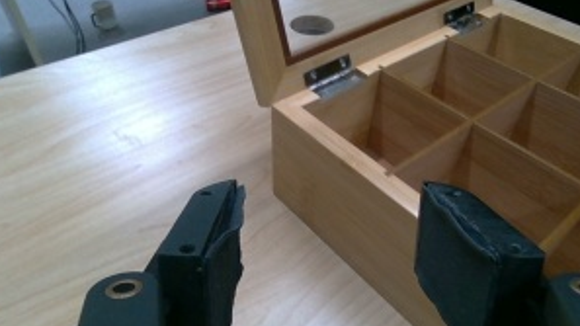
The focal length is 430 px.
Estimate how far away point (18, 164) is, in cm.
31.1
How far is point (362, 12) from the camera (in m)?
0.29
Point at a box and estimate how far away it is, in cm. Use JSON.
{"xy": [547, 141], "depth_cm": 27.5}
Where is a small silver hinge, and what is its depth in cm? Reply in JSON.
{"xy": [329, 79], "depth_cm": 26.0}
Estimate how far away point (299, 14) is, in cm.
27.0
